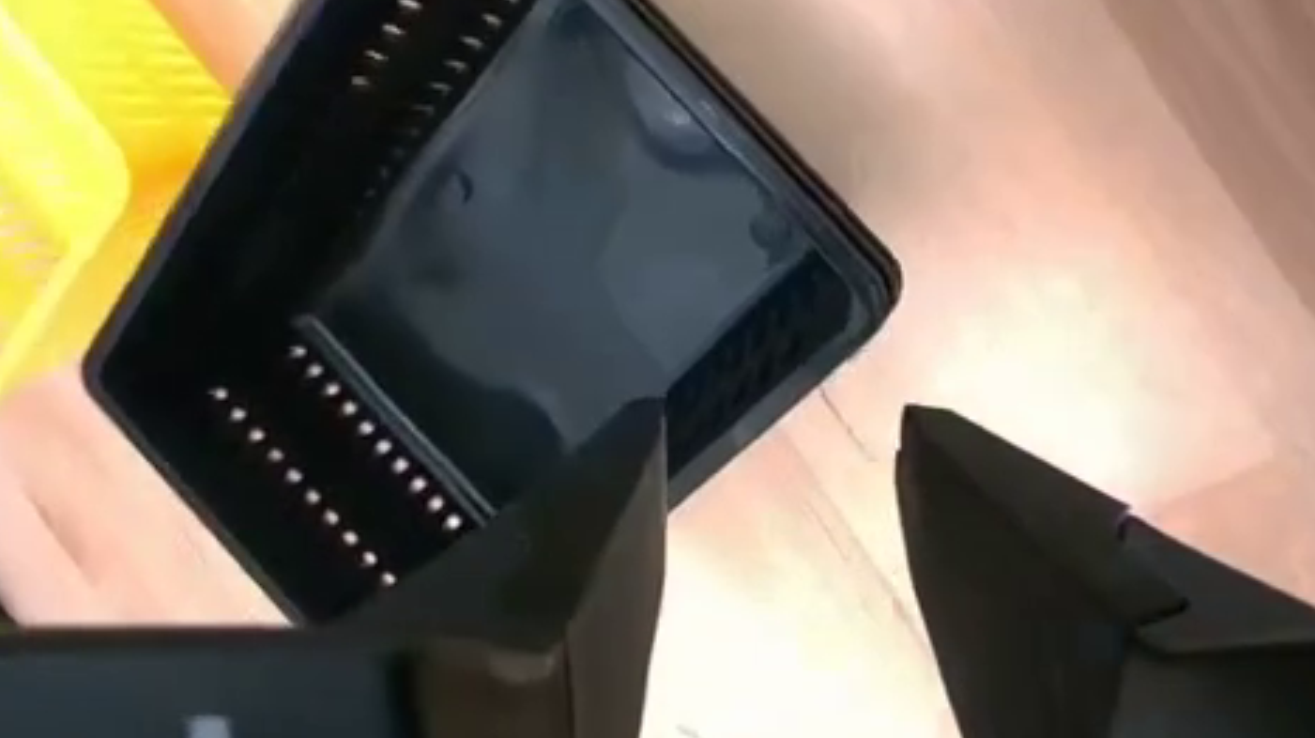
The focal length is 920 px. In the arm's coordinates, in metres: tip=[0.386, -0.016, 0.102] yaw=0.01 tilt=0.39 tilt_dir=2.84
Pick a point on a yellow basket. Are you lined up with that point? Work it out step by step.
Yellow basket: at (21, 105)
Going straight down, the gripper lands at: (880, 316)
Error right in the picture ≈ -0.283 m
Error up in the picture ≈ 0.028 m
Picture right, in the arm's axes = (cos(yaw), sin(yaw)) = (cos(0.01), sin(0.01)) = (1.000, 0.010)
Picture up, in the arm's axes = (-sin(yaw), cos(yaw)) = (-0.010, 1.000)
Move = error right · picture right + error up · picture up = -0.283 · (1.000, 0.010) + 0.028 · (-0.010, 1.000) = (-0.283, 0.025) m
Target = tip + move = (0.386, -0.016) + (-0.283, 0.025) = (0.103, 0.009) m
Length of the move = √((-0.283)² + 0.025²) = 0.284 m
Lined up (within 0.02 m)? 0.284 ≥ 0.02, so no
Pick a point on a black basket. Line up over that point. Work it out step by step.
Black basket: at (502, 232)
Going straight down, the gripper lands at: (880, 316)
Error right in the picture ≈ -0.110 m
Error up in the picture ≈ -0.003 m
Picture right, in the arm's axes = (cos(yaw), sin(yaw)) = (cos(0.01), sin(0.01)) = (1.000, 0.010)
Picture up, in the arm's axes = (-sin(yaw), cos(yaw)) = (-0.010, 1.000)
Move = error right · picture right + error up · picture up = -0.110 · (1.000, 0.010) + (-0.003) · (-0.010, 1.000) = (-0.110, -0.004) m
Target = tip + move = (0.386, -0.016) + (-0.110, -0.004) = (0.276, -0.020) m
Length of the move = √((-0.110)² + (-0.004)²) = 0.110 m
Lined up before moving (within 0.02 m)? 0.110 ≥ 0.02, so no
